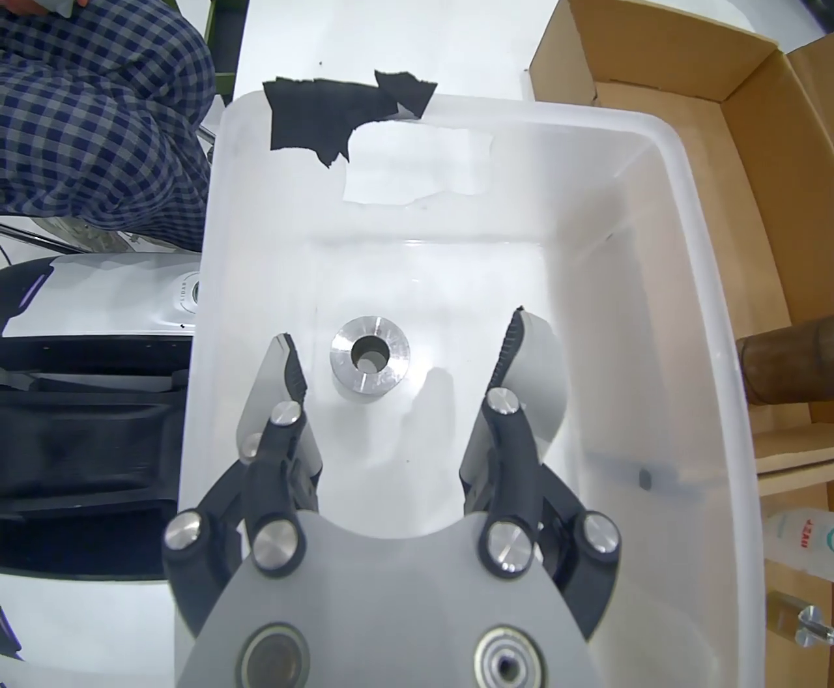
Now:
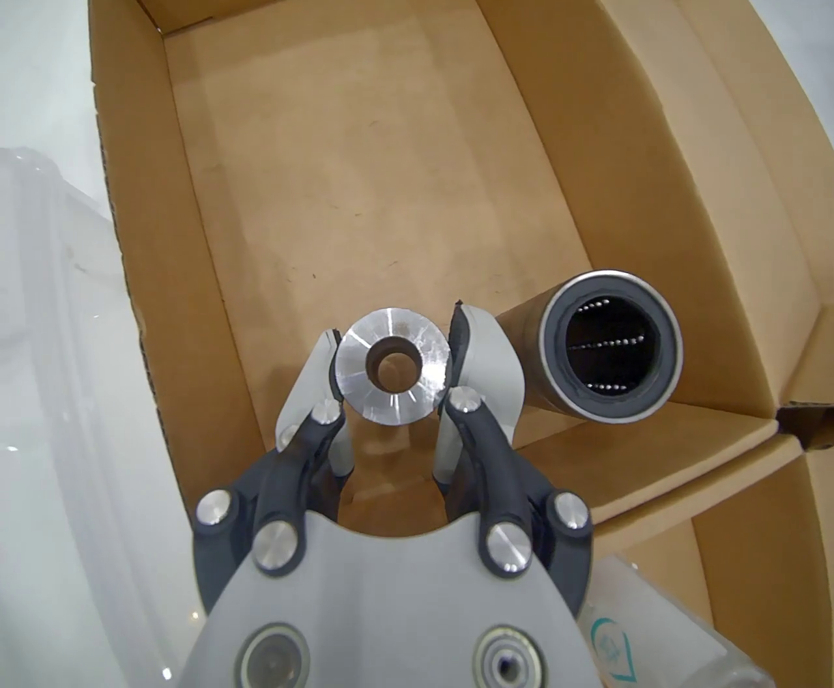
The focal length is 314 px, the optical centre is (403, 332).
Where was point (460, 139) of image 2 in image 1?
[724, 215]
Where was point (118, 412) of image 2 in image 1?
[471, 323]
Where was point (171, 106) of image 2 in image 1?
hidden
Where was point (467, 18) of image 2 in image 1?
[727, 140]
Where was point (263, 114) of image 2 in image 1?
hidden
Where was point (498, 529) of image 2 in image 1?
on the gripper
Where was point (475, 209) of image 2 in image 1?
[731, 263]
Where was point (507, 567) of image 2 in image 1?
on the gripper
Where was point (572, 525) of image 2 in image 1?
on the gripper
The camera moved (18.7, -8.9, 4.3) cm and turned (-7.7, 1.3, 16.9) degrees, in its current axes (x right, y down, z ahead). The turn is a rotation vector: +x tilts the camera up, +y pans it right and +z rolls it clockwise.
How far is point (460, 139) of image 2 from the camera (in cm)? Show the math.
Same point in image 1: (724, 215)
Lens distortion: too large to triangulate
Depth by eye ≈ 18.0 cm
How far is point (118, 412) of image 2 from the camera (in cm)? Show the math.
Same point in image 1: (471, 323)
Lens distortion: too large to triangulate
Depth by eye ≈ 16.4 cm
